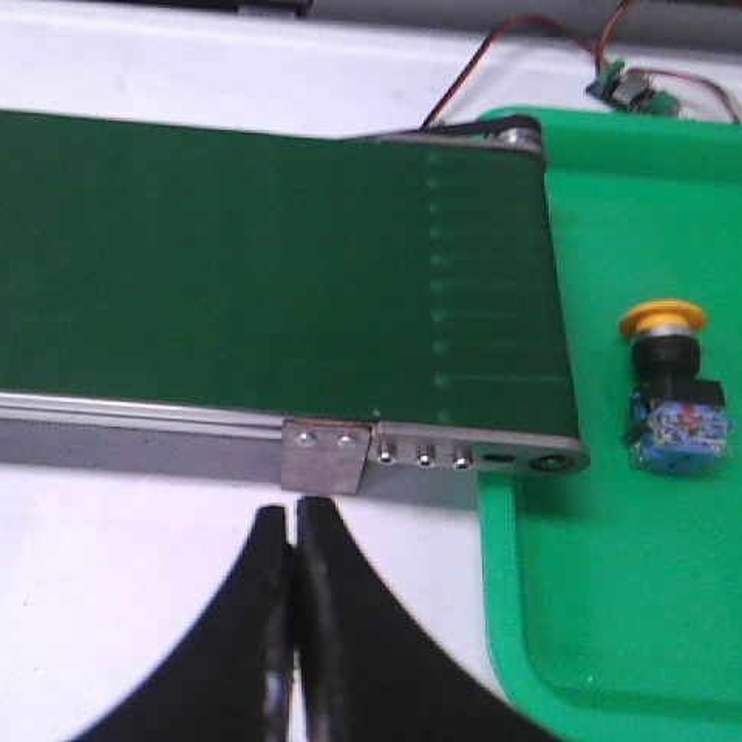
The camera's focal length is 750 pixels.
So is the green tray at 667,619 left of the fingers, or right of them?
right
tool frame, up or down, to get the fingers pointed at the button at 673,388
down
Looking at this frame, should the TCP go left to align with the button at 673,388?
no
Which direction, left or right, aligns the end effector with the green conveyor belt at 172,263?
left
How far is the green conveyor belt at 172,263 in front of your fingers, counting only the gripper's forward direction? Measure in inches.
~7.8 in
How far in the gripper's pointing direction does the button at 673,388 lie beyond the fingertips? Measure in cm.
~19.3 cm
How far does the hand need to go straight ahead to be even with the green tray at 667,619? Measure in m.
~0.148 m
